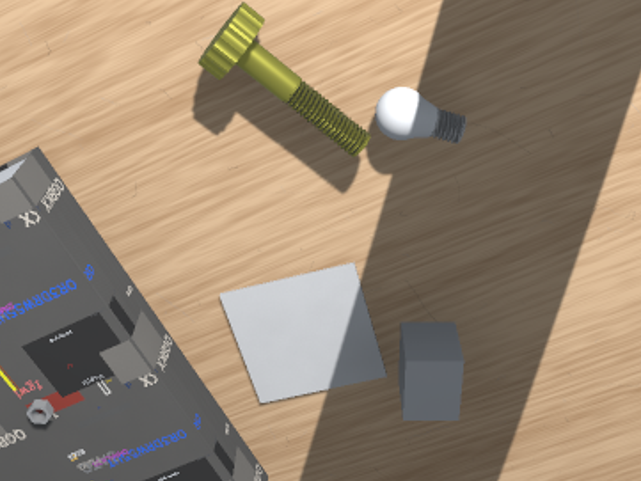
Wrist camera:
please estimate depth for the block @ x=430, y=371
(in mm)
379
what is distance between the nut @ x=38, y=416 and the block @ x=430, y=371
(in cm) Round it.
18
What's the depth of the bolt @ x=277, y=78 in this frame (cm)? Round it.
33
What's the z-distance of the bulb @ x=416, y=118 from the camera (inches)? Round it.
13
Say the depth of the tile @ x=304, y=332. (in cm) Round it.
40
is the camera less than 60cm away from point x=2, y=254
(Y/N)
Y
